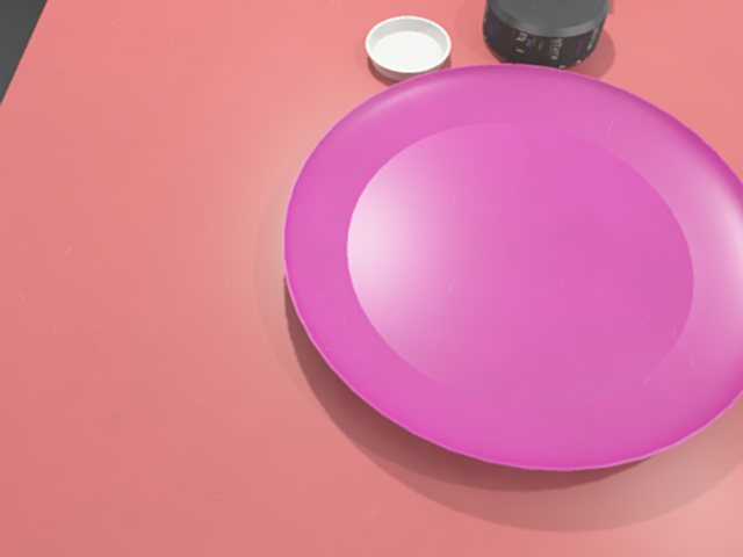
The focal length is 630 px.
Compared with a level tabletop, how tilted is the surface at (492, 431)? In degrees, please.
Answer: ~23°
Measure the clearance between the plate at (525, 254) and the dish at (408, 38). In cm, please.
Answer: ~2cm
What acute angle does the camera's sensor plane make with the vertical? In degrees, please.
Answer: ~59°
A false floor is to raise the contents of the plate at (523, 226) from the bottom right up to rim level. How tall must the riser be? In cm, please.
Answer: ~2cm
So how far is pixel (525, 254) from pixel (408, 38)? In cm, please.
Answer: ~20cm
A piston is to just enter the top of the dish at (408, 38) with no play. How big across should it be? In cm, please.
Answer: ~6cm
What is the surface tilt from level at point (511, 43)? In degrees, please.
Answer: ~90°
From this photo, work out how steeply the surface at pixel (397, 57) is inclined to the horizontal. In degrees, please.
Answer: ~0°
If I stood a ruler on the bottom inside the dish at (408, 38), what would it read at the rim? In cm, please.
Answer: ~1cm
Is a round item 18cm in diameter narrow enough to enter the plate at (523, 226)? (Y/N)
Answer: Y
